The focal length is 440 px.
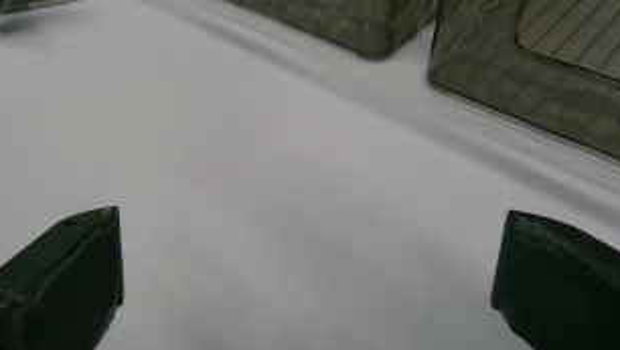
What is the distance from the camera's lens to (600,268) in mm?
71

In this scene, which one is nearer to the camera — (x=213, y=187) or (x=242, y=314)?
(x=242, y=314)

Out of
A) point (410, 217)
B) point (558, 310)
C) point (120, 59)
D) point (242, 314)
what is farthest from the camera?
point (120, 59)

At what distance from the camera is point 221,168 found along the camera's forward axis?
18.2 cm

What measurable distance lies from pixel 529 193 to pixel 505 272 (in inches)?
3.49

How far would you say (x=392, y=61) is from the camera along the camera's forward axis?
0.23m

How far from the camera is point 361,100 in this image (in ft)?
0.69

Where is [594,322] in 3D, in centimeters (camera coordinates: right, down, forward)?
(4.4, 2.3, 7.2)

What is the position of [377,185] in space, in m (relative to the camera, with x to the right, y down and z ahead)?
(0.026, 0.004, 0.174)

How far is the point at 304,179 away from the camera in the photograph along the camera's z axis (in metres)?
0.18

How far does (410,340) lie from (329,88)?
12.6cm

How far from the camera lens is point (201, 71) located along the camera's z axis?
0.23m

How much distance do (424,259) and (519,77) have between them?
0.09 metres

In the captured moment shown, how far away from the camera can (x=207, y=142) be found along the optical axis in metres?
0.19

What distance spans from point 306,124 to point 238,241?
67 mm

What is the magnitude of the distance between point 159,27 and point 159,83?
0.06m

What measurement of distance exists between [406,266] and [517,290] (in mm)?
62

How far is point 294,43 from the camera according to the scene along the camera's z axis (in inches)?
9.60

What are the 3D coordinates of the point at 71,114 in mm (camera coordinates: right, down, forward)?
(-119, -31, 210)

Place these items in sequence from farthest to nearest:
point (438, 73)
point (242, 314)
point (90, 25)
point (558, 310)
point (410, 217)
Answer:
point (90, 25) > point (438, 73) > point (410, 217) > point (242, 314) > point (558, 310)

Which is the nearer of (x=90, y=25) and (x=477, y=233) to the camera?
(x=477, y=233)

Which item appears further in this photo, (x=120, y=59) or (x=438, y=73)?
(x=120, y=59)

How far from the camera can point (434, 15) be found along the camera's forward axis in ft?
0.82
